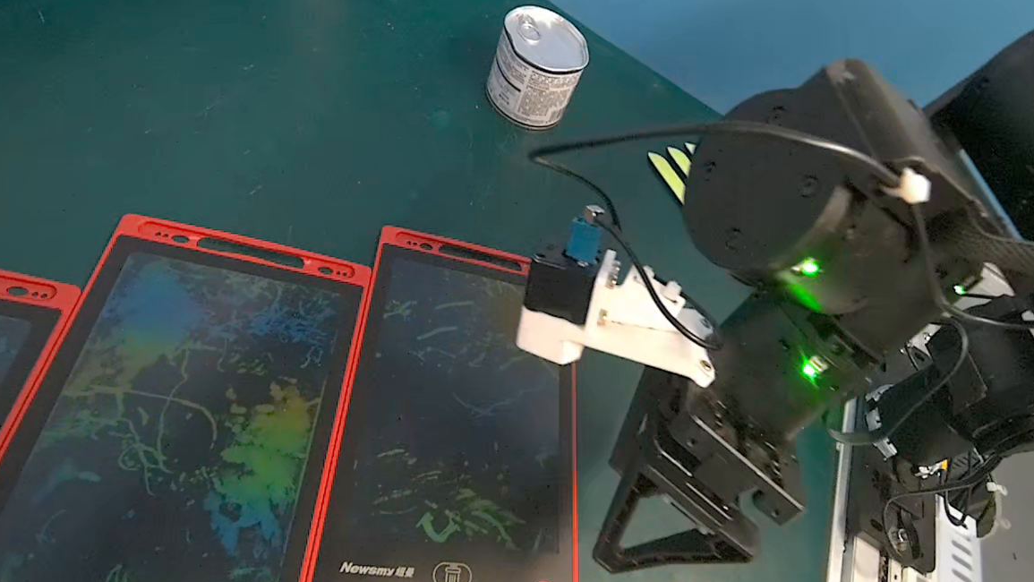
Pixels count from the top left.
1. Estimate the can @ (542, 47)'s real width, not how big it looks in the image. I need it in cm.
Just about 6.9cm.
